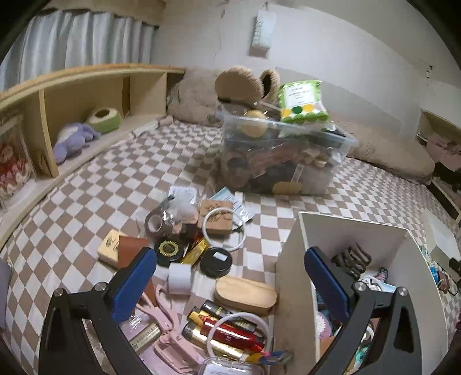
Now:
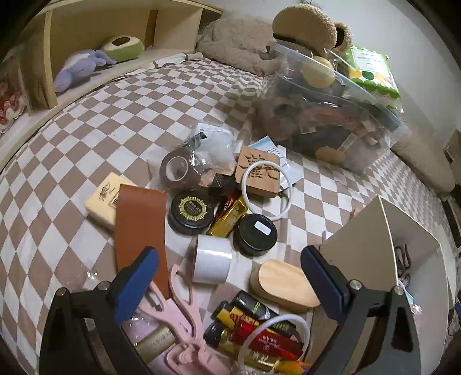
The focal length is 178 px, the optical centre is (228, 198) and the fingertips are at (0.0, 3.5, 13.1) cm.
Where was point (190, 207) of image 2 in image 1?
[167, 247]
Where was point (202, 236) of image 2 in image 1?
[172, 263]
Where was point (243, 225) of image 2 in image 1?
[205, 256]
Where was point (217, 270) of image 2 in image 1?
[181, 283]
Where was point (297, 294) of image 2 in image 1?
[250, 298]
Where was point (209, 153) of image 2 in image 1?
[177, 209]
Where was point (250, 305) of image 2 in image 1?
[214, 309]
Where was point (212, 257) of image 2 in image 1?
[178, 275]
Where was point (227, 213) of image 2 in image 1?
[193, 249]
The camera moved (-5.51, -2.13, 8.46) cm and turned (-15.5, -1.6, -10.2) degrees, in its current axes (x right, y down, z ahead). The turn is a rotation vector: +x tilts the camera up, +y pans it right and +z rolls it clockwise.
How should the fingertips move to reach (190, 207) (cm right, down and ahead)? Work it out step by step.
Match in image 1: (167, 247)
Lens distortion: too large to triangulate
Depth: about 18.8 cm
Right of the camera = (x - centre x) * depth / focal length = (190 - 228) * 18.8 / 178 = -4.0 cm
Down from the camera = (y - centre y) * depth / focal length = (207 - 198) * 18.8 / 178 = 1.0 cm
Offset = (right, down, depth) - fingertips = (-4.0, 1.0, 18.8) - (0.0, 3.5, 13.1) = (-4.0, -2.5, 5.7) cm
Would closing now pinch that exact spot? no
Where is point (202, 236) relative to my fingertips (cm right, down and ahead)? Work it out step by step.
Match in image 1: (172, 263)
Lens distortion: too large to triangulate
Depth: about 14.9 cm
Right of the camera: about -2.3 cm
Down from the camera: about 3.3 cm
Offset = (right, down, depth) - fingertips = (-2.3, 3.3, 14.9) - (0.0, 3.5, 13.1) = (-2.3, -0.2, 1.8) cm
Would closing now pinch that exact spot? no
